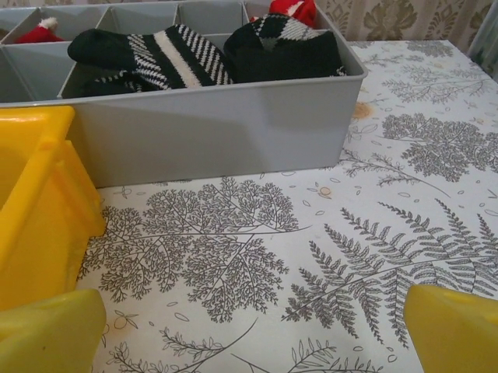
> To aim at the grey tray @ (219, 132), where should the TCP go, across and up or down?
0.8 inches to the left, 0.8 inches up
